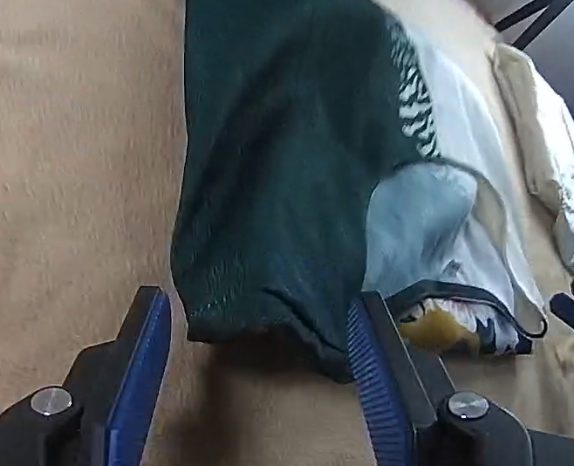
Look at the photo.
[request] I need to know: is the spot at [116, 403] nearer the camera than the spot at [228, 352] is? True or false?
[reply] True
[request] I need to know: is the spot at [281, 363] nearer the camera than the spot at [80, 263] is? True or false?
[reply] False
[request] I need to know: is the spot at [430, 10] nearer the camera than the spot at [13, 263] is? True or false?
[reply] False
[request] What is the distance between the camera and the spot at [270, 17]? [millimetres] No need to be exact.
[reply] 234
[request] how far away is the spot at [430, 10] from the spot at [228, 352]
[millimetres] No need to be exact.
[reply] 411
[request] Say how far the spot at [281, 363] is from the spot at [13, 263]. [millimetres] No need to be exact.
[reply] 101
